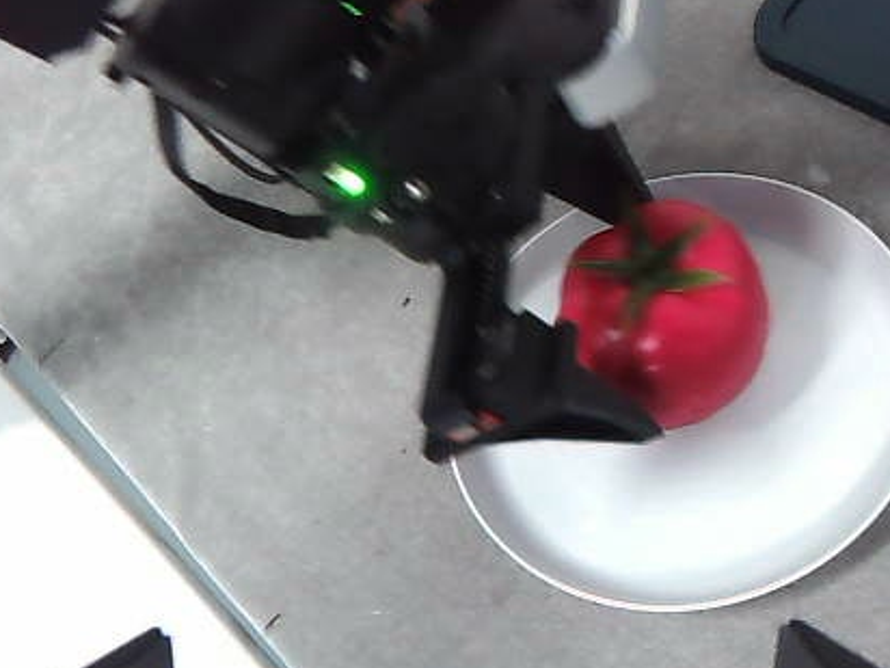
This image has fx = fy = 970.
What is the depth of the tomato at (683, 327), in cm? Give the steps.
Actual size ≈ 7.6 cm
Edge pixels: (610, 230), (734, 396)
Apparent size = √((734 - 610)² + (396 - 230)²) = 207 px
Depth = focal length · actual size / apparent size = 970 · 7.6 / 207 = 35.6 cm
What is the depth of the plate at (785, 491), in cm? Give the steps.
Actual size ≈ 17.7 cm
Edge pixels: (589, 598), (857, 221)
Apparent size = √((857 - 589)² + (598 - 221)²) = 463 px
Depth = focal length · actual size / apparent size = 970 · 17.7 / 463 = 37.1 cm
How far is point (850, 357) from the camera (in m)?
0.370
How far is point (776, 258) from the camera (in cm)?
39.7
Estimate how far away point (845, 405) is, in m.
0.364
